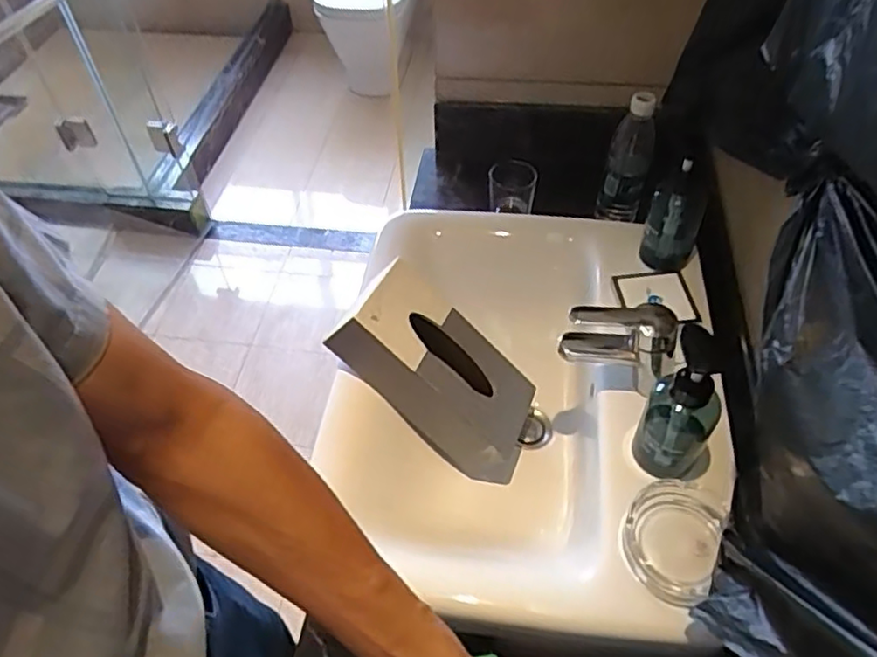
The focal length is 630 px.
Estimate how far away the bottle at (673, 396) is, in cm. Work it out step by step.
Edge pixels: (713, 336), (647, 473)
Real span ~ 14.1 cm
Apparent span = sqrt((713 - 647)**2 + (473 - 336)**2) = 152 px
Distance from the camera = focal length * real span / apparent span = 630 * 14.1 / 152 = 58.4 cm
